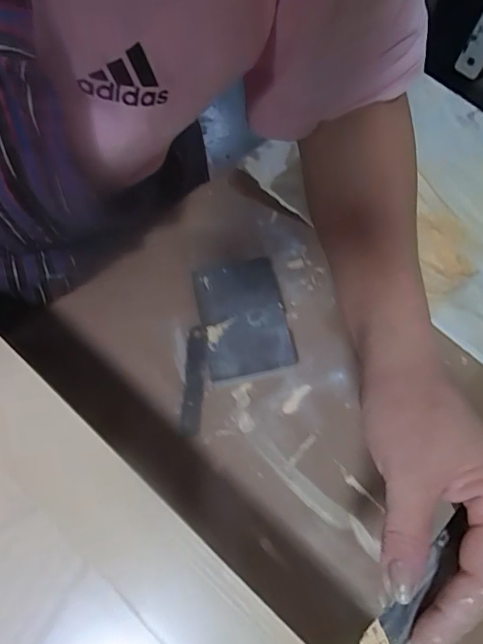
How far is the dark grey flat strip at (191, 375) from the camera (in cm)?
37.3
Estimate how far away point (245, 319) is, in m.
0.37
